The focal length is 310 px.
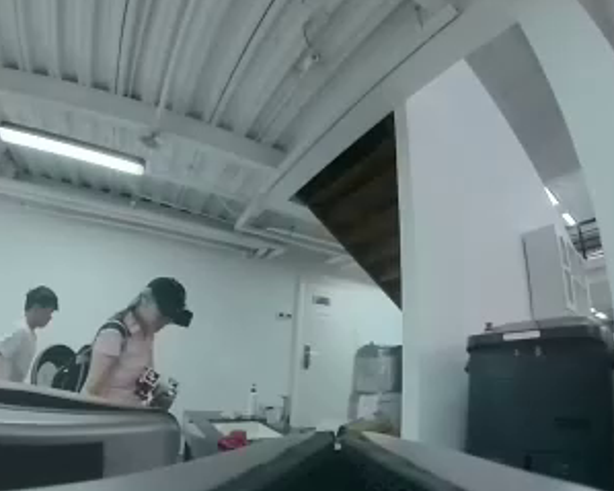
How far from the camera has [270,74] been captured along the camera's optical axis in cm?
178.8

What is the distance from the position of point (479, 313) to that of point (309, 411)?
112.71 inches

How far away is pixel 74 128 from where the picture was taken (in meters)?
2.13

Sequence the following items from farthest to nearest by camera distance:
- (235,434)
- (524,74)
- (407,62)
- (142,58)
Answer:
1. (524,74)
2. (142,58)
3. (407,62)
4. (235,434)

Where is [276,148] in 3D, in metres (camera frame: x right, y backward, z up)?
(-0.247, -2.414, 0.757)

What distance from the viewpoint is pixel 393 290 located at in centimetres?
285.7

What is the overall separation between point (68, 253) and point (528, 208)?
434.8 centimetres

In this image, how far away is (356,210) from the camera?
2629mm

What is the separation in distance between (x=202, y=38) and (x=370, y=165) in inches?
53.33

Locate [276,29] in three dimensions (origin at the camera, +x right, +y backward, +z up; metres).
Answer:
(-0.181, -1.503, 1.144)

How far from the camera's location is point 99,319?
2825mm

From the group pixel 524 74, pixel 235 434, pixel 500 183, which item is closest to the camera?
pixel 235 434

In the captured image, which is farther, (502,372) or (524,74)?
(524,74)

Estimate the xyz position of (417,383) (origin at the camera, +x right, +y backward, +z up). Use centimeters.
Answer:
(43.2, -109.1, -54.0)

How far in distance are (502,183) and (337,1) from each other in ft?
5.29

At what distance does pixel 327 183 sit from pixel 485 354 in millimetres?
1850

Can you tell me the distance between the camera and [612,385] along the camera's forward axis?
60.9cm

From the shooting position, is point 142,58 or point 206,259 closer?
point 142,58

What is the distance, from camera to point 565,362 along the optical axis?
2.384ft

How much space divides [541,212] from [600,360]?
217.8 cm

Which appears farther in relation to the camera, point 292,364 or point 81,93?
point 292,364

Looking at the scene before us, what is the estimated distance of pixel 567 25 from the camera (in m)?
0.63

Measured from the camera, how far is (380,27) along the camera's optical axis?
141.9 centimetres
